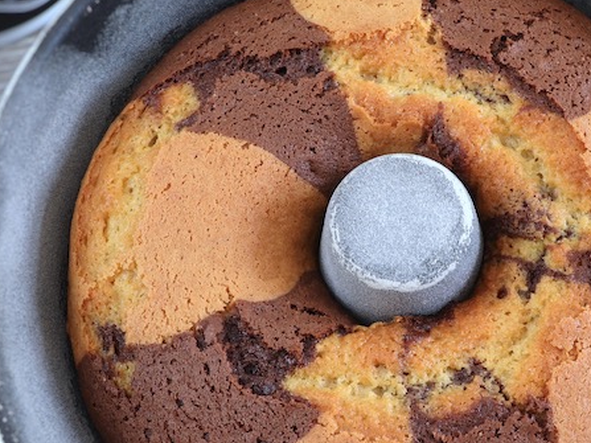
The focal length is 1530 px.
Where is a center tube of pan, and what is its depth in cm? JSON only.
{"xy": [399, 238], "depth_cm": 45.7}
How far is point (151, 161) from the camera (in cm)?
48.8
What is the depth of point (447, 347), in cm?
46.3
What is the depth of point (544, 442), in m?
0.466
